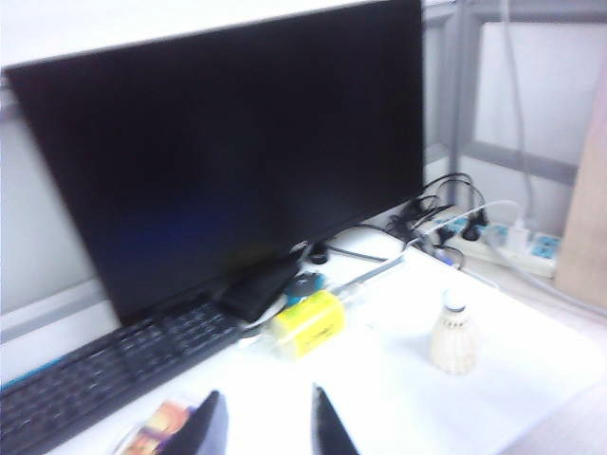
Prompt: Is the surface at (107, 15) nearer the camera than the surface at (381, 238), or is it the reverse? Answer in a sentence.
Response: Checking the surface at (107, 15) against the surface at (381, 238), the one with less depth is the surface at (107, 15).

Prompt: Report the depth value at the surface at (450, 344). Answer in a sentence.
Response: Seen from the camera, the surface at (450, 344) lies at a depth of 0.537 m.

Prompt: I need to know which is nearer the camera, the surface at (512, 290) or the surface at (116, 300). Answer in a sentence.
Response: In the comparison between the surface at (512, 290) and the surface at (116, 300), the closer to the camera is the surface at (116, 300).

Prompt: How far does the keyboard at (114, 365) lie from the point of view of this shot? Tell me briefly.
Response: The depth of the keyboard at (114, 365) is 0.587 m.

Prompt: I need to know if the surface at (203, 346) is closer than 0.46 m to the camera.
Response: No.

